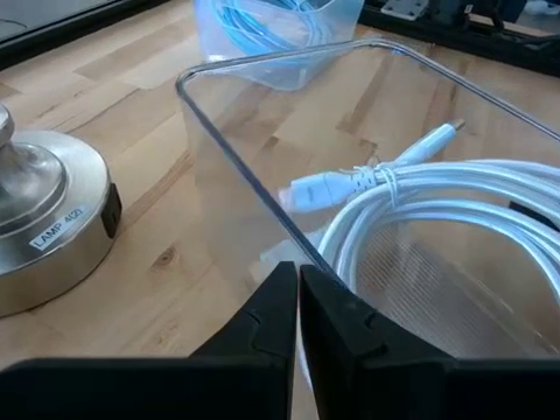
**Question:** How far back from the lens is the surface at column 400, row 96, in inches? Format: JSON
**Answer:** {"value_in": 16.0}

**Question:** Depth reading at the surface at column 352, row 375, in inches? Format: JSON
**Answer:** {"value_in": 2.4}

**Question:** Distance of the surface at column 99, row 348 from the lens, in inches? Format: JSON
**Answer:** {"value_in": 7.5}

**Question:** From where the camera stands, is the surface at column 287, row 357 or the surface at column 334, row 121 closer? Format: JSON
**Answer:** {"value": "surface at column 287, row 357"}

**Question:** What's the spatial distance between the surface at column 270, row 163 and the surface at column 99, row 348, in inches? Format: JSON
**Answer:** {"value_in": 7.3}

